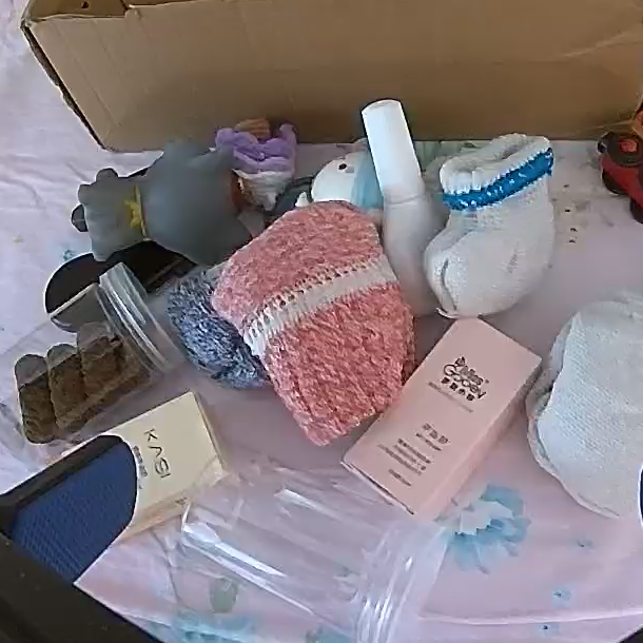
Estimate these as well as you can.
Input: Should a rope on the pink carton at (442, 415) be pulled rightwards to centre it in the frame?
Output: No
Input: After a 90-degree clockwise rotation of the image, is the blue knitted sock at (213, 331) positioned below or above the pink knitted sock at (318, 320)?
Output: Above
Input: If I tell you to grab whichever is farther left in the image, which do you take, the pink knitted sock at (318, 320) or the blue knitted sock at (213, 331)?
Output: The blue knitted sock
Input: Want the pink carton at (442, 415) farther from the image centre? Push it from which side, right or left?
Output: Left
